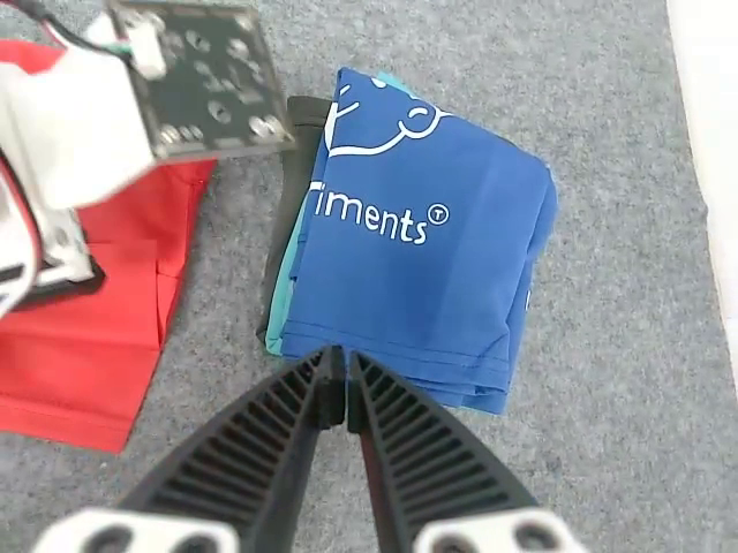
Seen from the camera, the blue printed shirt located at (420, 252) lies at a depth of 289 millimeters.
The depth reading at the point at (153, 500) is 79 millimeters.
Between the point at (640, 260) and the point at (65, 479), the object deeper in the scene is the point at (640, 260).
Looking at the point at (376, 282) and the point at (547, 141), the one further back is the point at (547, 141).
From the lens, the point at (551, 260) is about 398 millimeters away.
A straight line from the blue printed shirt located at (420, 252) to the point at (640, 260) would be 239 millimeters long.
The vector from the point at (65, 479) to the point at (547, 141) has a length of 393 millimeters.
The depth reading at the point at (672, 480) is 400 millimeters.
